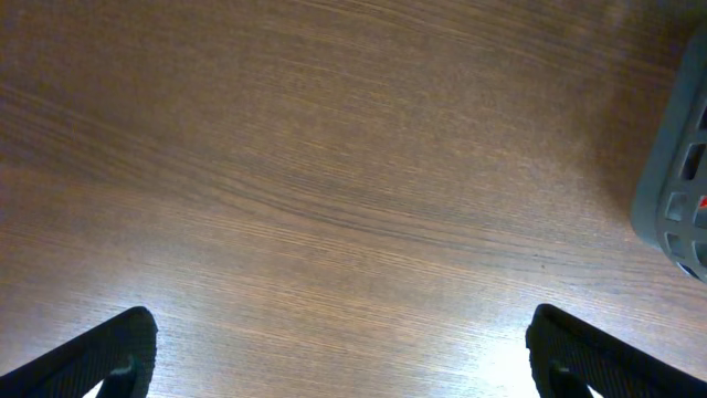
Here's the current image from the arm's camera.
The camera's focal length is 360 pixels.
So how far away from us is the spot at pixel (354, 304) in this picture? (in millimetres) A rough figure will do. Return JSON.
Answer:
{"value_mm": 306}
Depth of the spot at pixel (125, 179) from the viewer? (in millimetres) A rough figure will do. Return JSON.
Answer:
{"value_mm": 285}
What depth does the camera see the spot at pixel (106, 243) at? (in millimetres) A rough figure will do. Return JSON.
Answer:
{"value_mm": 291}
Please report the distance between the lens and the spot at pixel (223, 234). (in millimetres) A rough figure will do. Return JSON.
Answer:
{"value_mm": 294}
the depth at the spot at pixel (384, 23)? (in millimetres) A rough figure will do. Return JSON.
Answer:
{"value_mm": 275}
